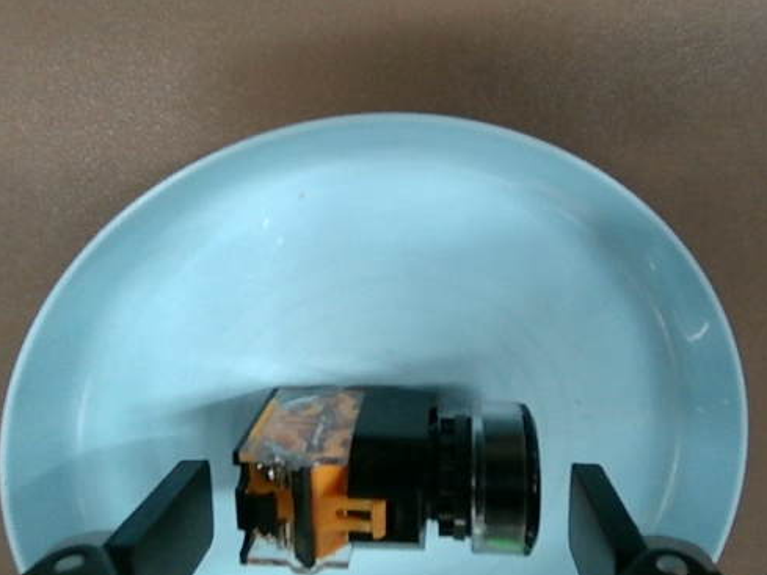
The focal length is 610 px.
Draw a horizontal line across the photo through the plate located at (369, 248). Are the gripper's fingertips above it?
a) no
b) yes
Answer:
a) no
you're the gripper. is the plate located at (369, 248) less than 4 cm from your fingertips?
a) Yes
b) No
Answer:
b) No
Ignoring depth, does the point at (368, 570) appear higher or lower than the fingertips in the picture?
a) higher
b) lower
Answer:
b) lower
